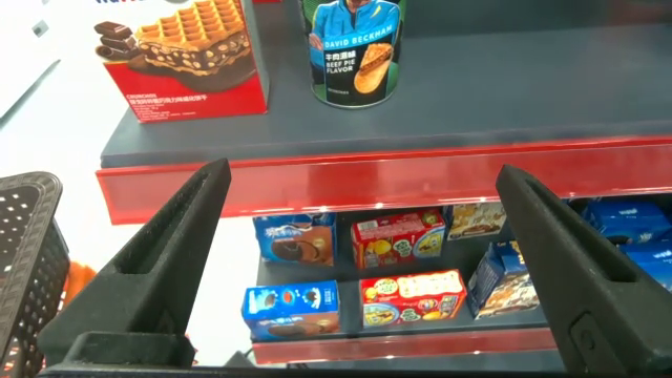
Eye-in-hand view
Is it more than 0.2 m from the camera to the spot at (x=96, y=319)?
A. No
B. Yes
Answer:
A
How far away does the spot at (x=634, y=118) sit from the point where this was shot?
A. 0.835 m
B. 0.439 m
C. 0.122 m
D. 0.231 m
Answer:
D
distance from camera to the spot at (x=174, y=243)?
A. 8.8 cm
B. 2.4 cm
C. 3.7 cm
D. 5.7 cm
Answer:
A
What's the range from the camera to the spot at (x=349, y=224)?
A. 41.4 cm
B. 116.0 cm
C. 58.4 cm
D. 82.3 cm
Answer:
C
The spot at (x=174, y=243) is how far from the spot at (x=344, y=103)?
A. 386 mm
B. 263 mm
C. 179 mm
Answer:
C
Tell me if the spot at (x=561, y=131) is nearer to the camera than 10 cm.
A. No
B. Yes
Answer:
A
